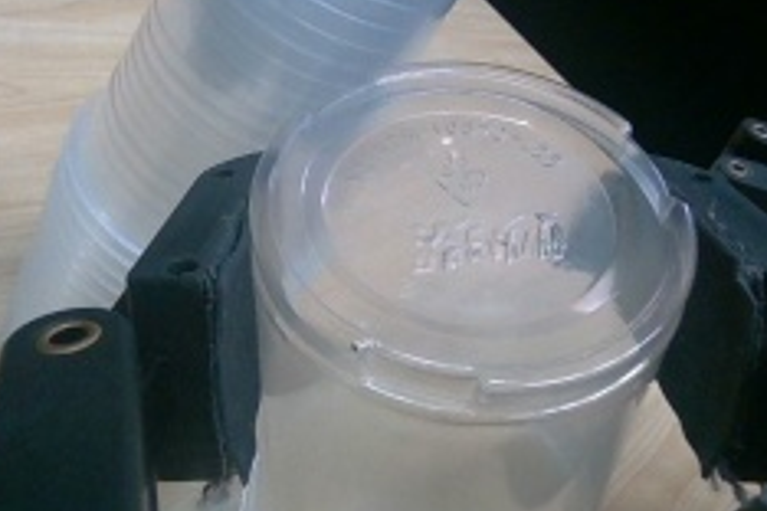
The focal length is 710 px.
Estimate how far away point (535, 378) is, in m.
0.077
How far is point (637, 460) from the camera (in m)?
0.335
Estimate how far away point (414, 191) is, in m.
0.093
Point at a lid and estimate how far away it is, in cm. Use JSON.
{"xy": [470, 224], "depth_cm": 9.1}
